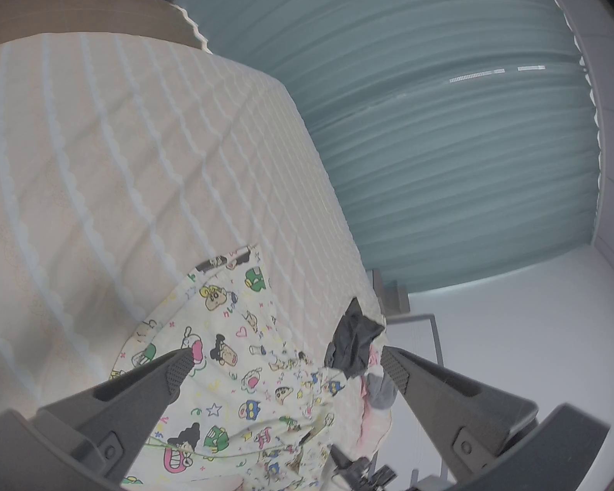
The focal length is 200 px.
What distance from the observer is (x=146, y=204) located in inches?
8.74

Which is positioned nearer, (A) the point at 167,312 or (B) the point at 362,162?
(A) the point at 167,312

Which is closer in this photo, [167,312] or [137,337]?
[137,337]

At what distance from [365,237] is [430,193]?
2.005 ft

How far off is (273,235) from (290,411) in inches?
16.68

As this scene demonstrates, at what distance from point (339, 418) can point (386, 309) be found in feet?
4.40

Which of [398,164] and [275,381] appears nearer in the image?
[275,381]

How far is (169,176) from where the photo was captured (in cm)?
26.5

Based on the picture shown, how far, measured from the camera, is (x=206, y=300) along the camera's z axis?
0.28 metres

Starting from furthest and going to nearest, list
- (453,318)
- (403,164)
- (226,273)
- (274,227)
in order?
(453,318), (403,164), (274,227), (226,273)

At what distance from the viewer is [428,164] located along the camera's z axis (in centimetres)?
120.8

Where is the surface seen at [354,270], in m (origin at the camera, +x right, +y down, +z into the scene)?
(0.272, 0.144, 1.136)

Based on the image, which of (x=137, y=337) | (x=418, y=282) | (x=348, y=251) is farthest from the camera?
(x=418, y=282)

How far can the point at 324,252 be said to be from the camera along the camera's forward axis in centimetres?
79.2

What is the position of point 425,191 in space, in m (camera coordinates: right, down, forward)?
(0.854, -0.387, 1.316)

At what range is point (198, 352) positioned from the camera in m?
0.23

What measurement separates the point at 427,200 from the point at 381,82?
0.86 meters

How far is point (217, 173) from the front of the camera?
1.206 ft

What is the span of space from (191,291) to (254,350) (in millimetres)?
166

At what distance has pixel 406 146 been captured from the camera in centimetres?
118.5

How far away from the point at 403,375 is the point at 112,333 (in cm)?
26.8

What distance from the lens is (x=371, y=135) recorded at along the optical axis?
120.4cm

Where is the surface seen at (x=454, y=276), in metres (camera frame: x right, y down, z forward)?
(1.389, 0.279, 1.652)
